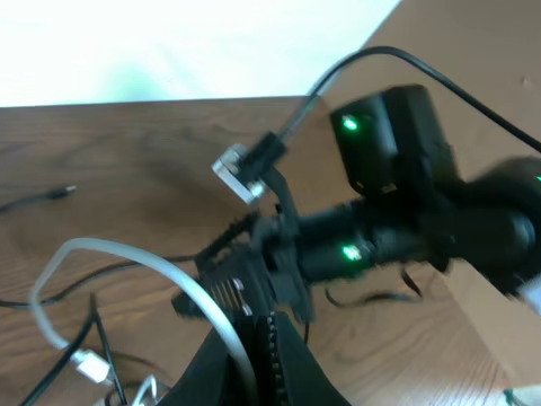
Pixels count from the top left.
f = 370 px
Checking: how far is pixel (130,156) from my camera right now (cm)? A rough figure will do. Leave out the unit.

58

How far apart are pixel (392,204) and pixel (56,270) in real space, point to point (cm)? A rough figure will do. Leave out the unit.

40

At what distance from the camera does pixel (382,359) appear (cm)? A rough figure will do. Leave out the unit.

65

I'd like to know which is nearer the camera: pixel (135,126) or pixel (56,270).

pixel (56,270)

